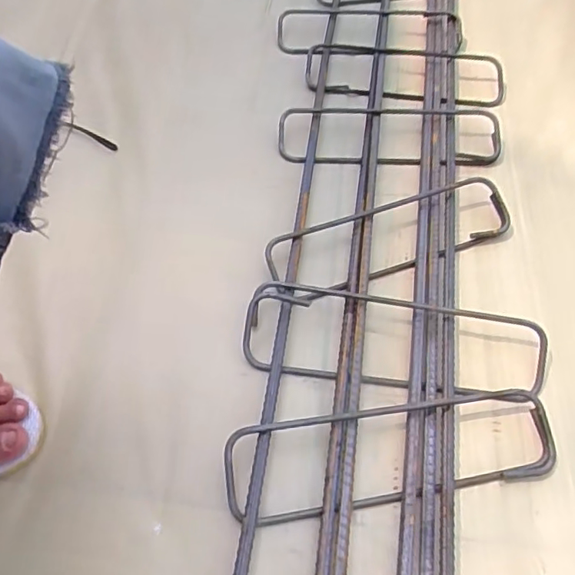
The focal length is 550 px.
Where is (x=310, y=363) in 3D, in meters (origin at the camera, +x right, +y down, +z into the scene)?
(0.024, 0.079, 0.571)

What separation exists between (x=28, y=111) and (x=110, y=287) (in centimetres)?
38.2

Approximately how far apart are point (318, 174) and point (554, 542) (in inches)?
20.11

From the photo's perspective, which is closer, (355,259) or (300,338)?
(300,338)

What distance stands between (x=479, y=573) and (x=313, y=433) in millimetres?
182

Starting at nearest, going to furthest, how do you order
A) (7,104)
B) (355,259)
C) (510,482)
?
(7,104) → (510,482) → (355,259)

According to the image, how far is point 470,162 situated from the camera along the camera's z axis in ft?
2.537

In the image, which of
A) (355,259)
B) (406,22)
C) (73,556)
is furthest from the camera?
(406,22)

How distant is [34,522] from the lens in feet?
1.539

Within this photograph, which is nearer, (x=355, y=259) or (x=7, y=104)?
(x=7, y=104)

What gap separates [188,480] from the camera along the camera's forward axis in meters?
0.490

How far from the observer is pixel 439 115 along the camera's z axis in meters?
0.807

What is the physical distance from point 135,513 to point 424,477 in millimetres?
256

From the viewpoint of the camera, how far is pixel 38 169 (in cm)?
27.3

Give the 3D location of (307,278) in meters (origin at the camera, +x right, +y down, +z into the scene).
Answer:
(0.024, -0.010, 0.645)

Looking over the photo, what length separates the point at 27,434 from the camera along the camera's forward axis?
19.64 inches

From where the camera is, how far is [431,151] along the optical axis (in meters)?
0.764

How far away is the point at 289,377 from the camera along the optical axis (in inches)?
22.21

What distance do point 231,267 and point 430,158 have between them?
32.9cm

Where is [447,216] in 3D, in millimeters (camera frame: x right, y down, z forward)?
(202, -90, 693)

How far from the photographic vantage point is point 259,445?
19.49 inches

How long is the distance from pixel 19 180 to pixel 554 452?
49.8 cm

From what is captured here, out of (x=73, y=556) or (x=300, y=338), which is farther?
(x=300, y=338)
